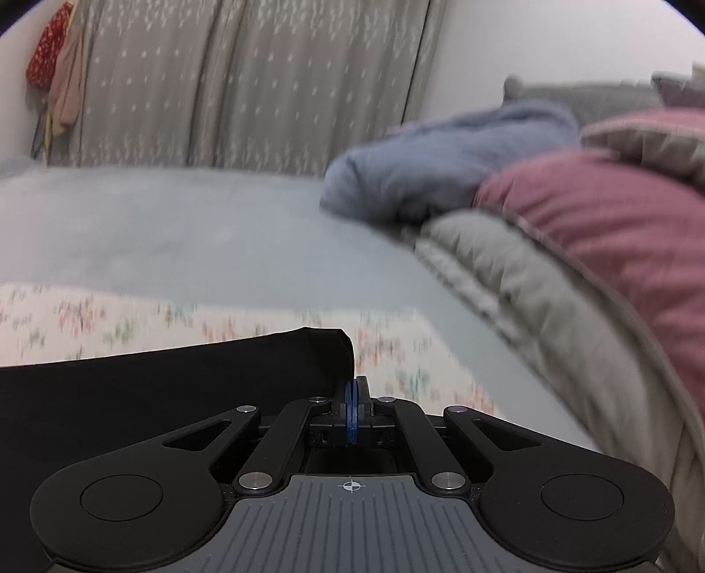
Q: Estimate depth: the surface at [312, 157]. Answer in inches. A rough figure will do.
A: The camera is 69in from the surface at [312, 157].
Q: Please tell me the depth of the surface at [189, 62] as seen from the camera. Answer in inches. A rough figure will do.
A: It's about 50in away.
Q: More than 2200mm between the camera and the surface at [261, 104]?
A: no
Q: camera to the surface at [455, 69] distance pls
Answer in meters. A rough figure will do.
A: It's 1.41m away.
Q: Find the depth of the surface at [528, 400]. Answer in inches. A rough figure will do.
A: 10in, roughly.
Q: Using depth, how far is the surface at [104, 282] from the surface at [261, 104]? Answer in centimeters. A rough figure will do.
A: About 170cm.
